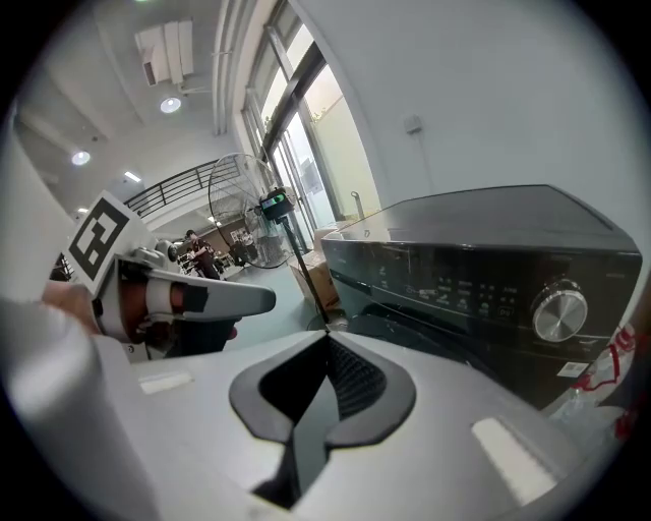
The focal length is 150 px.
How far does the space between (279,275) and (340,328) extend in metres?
2.042

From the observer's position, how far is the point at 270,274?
3076 millimetres

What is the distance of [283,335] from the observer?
1.299 m

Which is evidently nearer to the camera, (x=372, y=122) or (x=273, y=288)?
(x=372, y=122)

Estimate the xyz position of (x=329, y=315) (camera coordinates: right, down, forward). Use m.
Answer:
(0.007, 0.531, 1.306)

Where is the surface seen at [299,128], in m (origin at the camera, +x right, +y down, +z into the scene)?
(-0.405, -1.796, 1.777)

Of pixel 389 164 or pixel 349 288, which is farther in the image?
pixel 389 164

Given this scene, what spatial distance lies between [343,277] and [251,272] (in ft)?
12.792

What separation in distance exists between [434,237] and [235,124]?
542.3 centimetres

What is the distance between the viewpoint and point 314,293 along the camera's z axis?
1.091 meters

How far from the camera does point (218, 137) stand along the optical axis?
3.318 meters

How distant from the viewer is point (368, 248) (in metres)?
0.267

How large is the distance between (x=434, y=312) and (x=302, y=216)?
2726mm

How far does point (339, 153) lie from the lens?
146.4cm

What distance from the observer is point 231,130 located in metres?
3.434

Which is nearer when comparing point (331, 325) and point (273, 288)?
point (331, 325)

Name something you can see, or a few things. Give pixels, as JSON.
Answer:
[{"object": "round silver knob", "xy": [559, 312]}]

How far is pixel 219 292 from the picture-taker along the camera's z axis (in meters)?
0.096
